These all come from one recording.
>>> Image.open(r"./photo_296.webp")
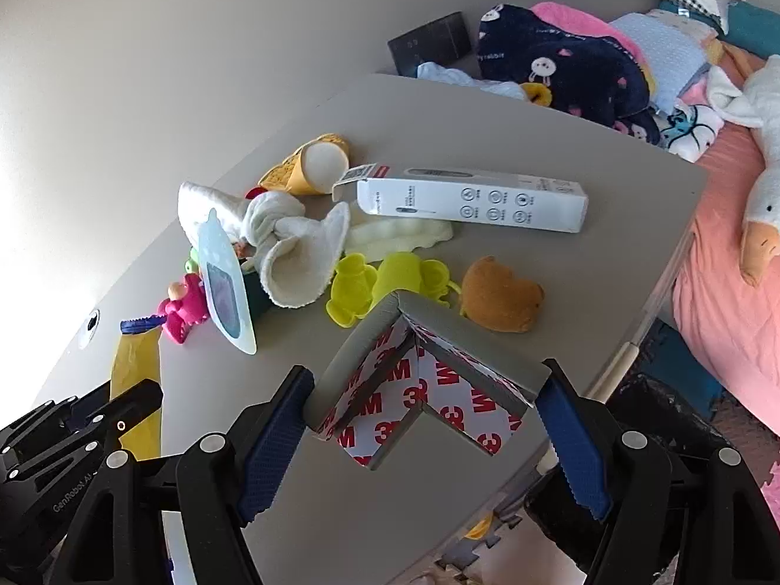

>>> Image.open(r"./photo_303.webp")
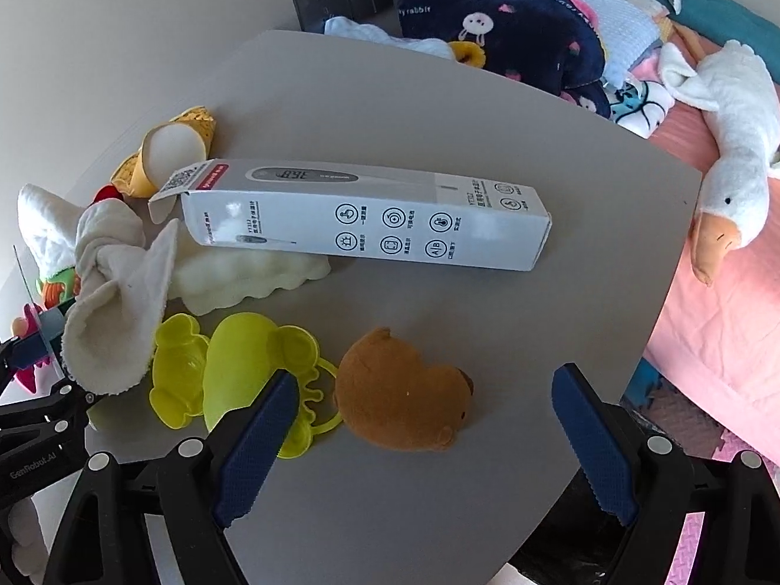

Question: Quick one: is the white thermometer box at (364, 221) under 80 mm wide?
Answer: yep

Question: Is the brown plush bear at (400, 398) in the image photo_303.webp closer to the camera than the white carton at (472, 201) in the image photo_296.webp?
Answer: yep

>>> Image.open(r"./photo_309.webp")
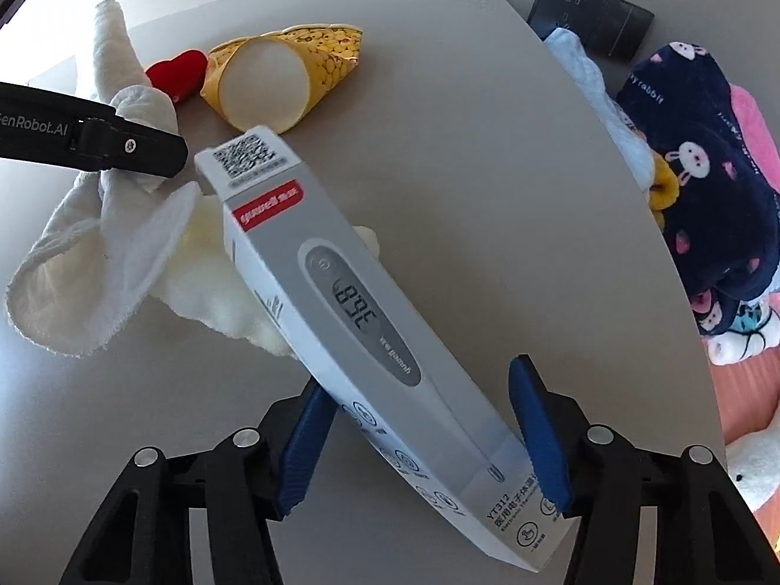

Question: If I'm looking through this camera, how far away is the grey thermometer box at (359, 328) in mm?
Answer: around 93 mm

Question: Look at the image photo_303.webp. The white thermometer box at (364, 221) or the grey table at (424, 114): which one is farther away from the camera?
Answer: the grey table

